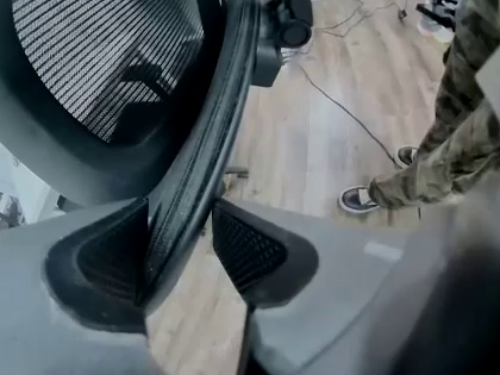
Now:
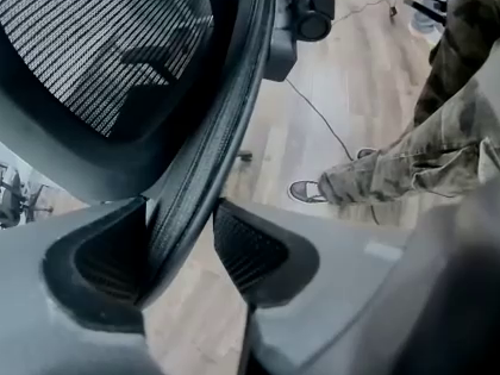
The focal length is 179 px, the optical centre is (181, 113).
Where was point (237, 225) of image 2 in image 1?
on the gripper
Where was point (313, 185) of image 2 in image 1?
[364, 191]
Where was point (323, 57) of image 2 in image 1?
[344, 61]
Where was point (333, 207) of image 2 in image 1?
[384, 211]
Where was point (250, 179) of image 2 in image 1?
[295, 194]
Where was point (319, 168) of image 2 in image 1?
[364, 172]
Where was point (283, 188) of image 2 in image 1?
[333, 199]
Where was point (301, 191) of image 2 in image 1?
[353, 198]
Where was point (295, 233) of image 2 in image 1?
on the gripper
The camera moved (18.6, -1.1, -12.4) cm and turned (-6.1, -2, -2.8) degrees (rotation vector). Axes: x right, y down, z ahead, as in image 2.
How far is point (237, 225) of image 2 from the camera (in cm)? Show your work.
Match in image 1: it moves with the camera, so can't triangulate
Depth ≈ 6.8 cm
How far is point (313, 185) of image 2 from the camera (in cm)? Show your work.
Match in image 1: (364, 191)
Lens distortion: too large to triangulate
Depth ≈ 65.1 cm
